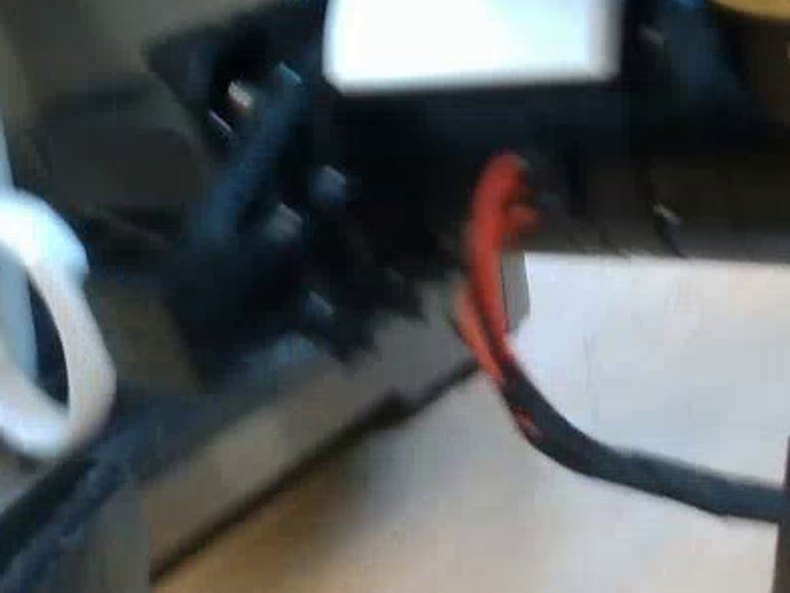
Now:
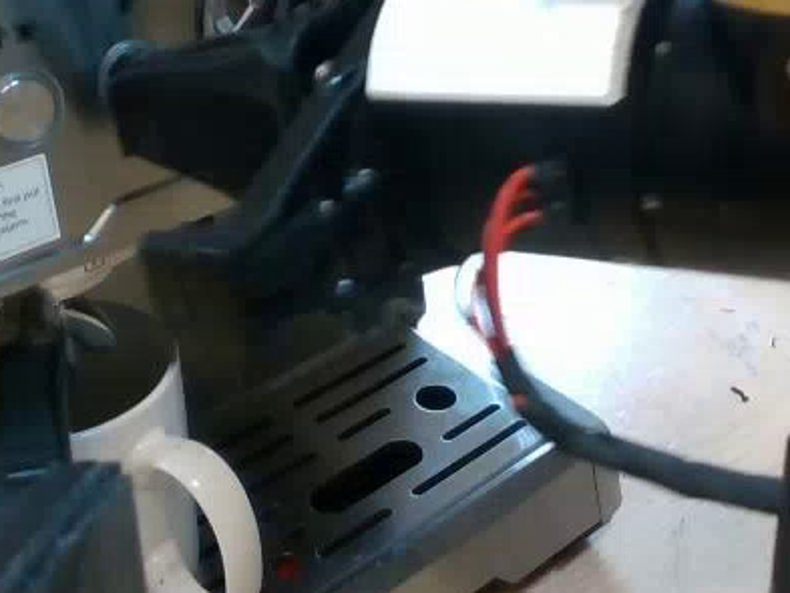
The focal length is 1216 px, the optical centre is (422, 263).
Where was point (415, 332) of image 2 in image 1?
hidden
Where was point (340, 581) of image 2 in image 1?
[212, 391]
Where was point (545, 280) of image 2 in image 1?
hidden
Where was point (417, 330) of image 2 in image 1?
hidden
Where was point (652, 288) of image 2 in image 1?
hidden
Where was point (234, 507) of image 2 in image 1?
[77, 281]
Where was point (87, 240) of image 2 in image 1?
out of view
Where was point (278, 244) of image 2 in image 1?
moved
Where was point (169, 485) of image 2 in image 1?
out of view
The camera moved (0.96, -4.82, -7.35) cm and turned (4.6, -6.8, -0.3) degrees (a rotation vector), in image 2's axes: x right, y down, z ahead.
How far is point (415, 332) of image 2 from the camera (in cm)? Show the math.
In image 1: hidden, so can't triangulate
Depth by eye ≈ 58.3 cm
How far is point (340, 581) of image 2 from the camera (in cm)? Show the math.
In image 1: (212, 391)
Lens distortion: small
Without the rotation = (212, 391) rotated by (-4.6, 6.8, 0.3) degrees = (356, 488)
Disparity in y = 488 − 581 = -93 px
Pixels from centre = 488 − 263 = 225 px
Depth = (focal length × move down − pixels from centre × move ahead) / disparity = (1216 × (-4.82) − 225 × (-7.35)) / (-93) = (-5861.12 − (-1653.75)) / (-93) = -4207.37 / (-93) = 45.2 cm
